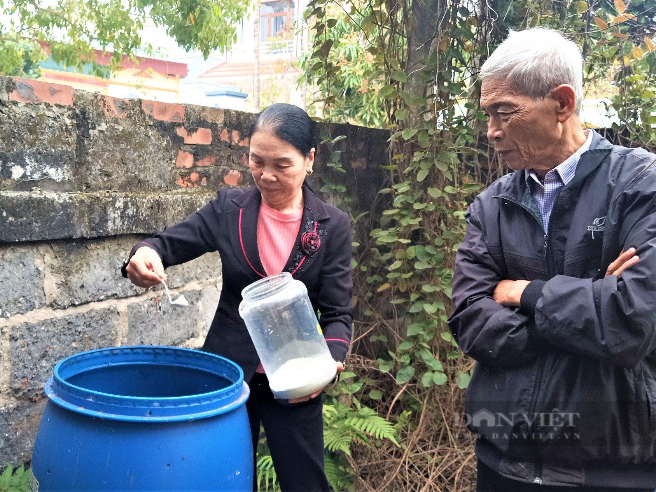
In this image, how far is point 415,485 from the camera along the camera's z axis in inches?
114

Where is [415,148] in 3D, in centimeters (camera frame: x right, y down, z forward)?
(48, -53, 336)

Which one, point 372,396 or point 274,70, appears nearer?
point 372,396

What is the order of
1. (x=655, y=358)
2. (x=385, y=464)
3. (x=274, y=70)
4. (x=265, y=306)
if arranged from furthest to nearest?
(x=274, y=70)
(x=385, y=464)
(x=265, y=306)
(x=655, y=358)

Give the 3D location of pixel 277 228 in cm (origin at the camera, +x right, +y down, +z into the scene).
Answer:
(-15, -5, 187)

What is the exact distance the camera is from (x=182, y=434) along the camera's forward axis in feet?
4.47

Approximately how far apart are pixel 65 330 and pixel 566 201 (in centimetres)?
162

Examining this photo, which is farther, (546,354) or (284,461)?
(284,461)

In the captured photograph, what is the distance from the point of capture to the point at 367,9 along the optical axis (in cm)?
355

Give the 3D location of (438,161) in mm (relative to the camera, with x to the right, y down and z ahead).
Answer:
(562, -428, 3104)

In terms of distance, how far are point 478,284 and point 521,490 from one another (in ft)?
1.67

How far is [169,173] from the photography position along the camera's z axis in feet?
8.21

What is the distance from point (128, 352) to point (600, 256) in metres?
1.24

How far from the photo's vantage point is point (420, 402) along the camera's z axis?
3173 millimetres

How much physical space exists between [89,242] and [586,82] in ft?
9.86

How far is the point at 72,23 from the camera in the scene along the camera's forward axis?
6.99 metres

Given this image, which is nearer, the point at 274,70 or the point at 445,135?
the point at 445,135

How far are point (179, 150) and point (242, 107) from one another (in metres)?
12.2

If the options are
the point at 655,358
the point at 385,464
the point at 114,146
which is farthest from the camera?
the point at 385,464

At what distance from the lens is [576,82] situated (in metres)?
1.47

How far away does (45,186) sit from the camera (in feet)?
6.56

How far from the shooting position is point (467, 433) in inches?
122

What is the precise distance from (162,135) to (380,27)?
148 cm
